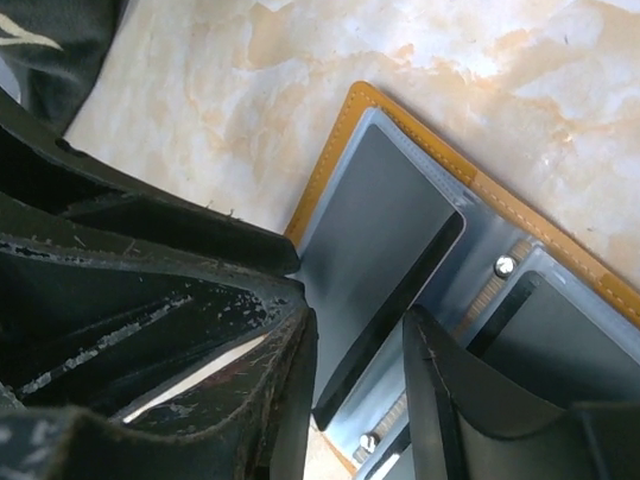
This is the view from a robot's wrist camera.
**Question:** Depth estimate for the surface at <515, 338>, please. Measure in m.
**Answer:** roughly 0.128 meters

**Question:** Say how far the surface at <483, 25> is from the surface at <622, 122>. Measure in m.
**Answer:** roughly 0.052 meters

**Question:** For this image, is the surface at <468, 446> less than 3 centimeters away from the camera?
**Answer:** nope

